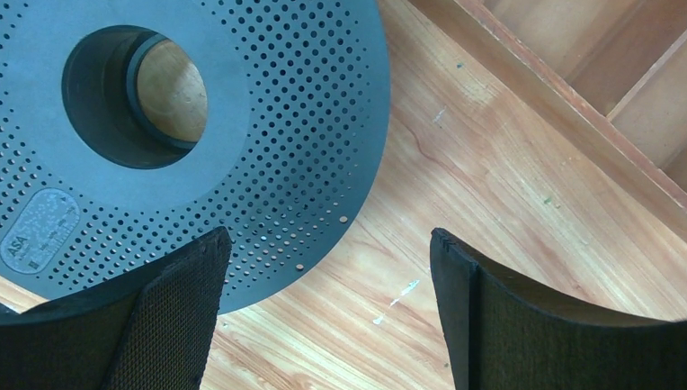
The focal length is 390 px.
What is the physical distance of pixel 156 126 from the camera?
21.5cm

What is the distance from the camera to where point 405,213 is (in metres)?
0.241

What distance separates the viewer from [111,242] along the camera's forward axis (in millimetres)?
165

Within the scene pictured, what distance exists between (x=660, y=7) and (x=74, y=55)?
26.8 cm

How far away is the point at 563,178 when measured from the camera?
0.239 metres

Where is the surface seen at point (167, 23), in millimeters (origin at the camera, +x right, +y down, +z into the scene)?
(-64, -63, 140)

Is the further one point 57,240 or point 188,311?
point 57,240

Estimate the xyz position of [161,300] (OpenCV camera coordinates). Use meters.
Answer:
(-0.044, 0.025, 0.093)

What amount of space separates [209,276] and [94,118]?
91mm

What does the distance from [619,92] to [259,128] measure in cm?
16.9

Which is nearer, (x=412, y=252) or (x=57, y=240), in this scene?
(x=57, y=240)

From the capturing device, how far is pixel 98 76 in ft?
0.524

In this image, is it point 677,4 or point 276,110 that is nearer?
point 276,110

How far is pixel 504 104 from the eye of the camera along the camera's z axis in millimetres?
222

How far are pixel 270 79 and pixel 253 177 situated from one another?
40 millimetres

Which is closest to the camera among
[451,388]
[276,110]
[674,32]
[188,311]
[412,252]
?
[188,311]

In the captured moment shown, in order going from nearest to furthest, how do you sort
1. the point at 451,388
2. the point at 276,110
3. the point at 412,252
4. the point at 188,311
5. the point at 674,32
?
the point at 188,311
the point at 276,110
the point at 674,32
the point at 412,252
the point at 451,388

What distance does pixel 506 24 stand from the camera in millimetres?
206

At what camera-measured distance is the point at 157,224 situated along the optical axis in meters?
0.164

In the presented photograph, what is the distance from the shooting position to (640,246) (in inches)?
10.14

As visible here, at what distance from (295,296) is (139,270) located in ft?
0.537

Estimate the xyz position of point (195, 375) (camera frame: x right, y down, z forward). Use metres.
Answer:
(-0.044, 0.053, 0.115)

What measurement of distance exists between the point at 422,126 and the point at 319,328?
0.491 feet
